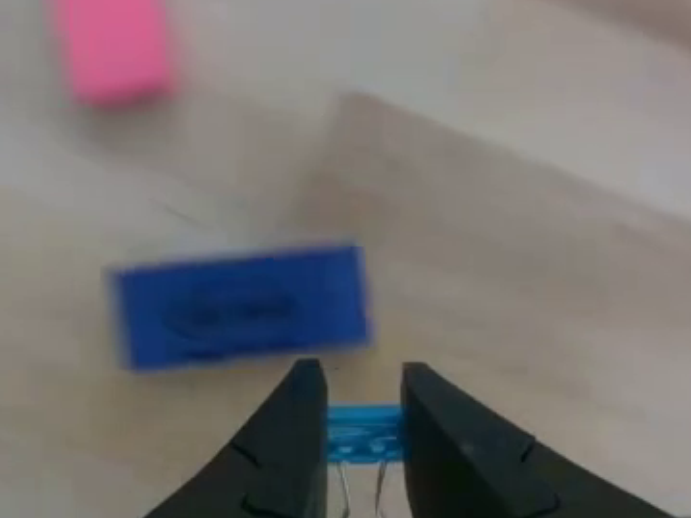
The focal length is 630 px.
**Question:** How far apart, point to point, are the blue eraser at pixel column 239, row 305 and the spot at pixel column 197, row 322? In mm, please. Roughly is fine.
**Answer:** 9

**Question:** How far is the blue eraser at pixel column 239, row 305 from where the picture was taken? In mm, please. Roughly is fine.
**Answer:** 126

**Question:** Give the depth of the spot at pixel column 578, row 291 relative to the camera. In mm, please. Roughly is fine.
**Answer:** 135

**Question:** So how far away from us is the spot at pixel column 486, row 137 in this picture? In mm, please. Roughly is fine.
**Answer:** 132

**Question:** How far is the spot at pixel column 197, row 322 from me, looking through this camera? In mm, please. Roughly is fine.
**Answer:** 126

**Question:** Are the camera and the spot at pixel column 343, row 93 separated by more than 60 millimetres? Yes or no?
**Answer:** yes

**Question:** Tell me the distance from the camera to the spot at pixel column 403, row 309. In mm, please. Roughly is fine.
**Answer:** 133

